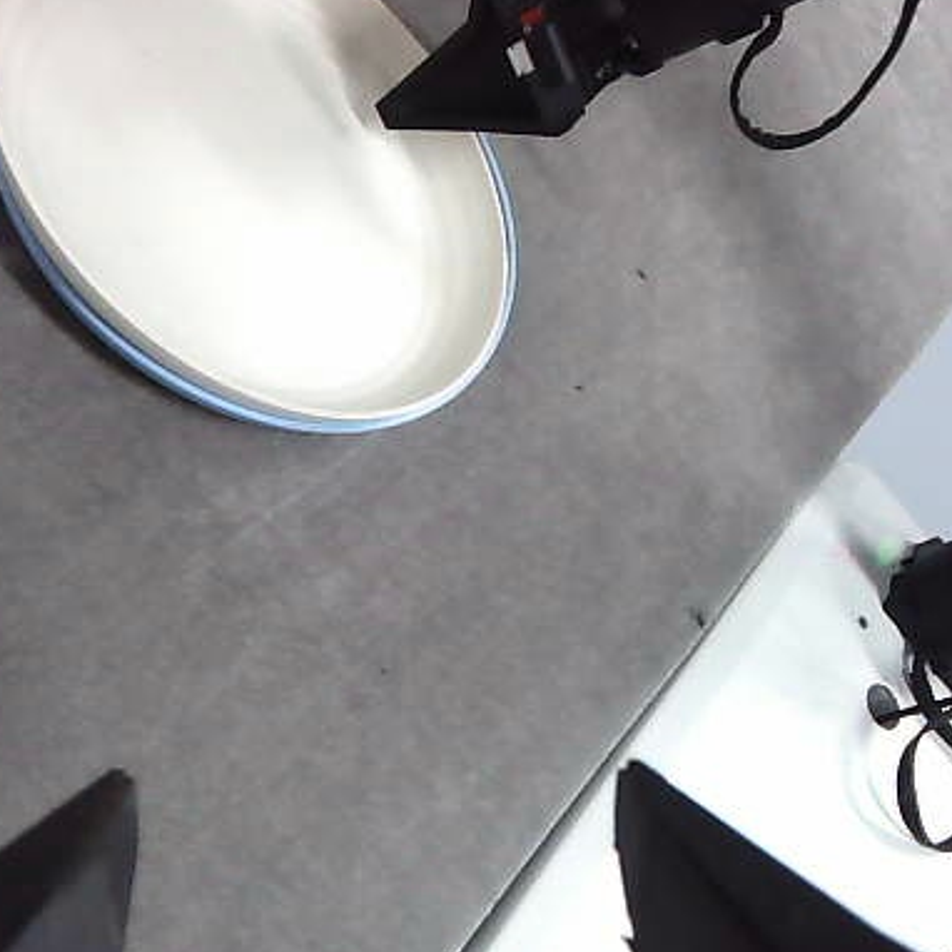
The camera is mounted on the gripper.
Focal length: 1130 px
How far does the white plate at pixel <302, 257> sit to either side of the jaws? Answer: I'd say 2.9 centimetres left.
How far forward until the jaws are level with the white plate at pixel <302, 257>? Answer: 31.8 centimetres ahead.
